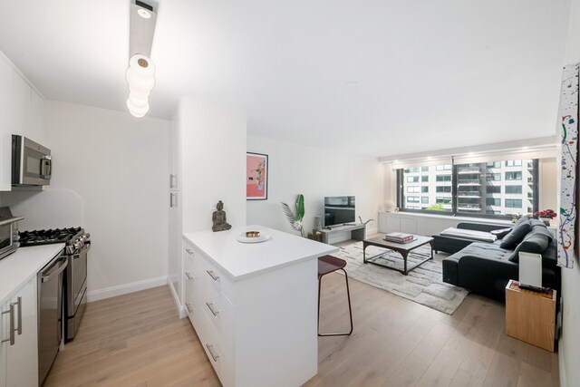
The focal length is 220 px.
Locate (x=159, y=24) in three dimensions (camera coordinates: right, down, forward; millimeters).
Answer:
(-773, -1002, 1306)

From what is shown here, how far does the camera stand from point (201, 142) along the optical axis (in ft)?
7.70

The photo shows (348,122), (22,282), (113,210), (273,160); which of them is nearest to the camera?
(22,282)

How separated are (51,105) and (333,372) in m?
3.77

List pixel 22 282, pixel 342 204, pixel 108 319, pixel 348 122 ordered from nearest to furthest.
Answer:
pixel 22 282, pixel 108 319, pixel 348 122, pixel 342 204

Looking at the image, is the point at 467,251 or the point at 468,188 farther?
the point at 468,188

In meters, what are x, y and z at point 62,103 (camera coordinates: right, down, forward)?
(-2.52, -0.99, 2.43)

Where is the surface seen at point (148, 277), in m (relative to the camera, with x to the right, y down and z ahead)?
(-1.89, 1.13, 2.93)

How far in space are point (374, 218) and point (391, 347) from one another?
5.05 metres

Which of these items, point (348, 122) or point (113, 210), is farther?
point (348, 122)

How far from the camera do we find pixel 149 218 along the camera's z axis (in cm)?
293

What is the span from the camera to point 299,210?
4531 mm

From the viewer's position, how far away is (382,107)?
8.70 feet

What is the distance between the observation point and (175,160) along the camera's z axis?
8.41ft

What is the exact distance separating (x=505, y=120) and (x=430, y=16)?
9.80 feet

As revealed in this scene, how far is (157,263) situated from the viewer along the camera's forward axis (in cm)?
300

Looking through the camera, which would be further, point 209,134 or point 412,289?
point 412,289

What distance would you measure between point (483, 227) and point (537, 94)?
3.09 meters

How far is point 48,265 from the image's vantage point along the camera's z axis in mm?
1532

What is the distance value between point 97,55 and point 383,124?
3329mm

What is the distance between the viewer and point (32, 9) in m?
1.18

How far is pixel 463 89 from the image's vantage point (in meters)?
2.17

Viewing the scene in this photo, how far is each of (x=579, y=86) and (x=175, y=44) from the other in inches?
85.3
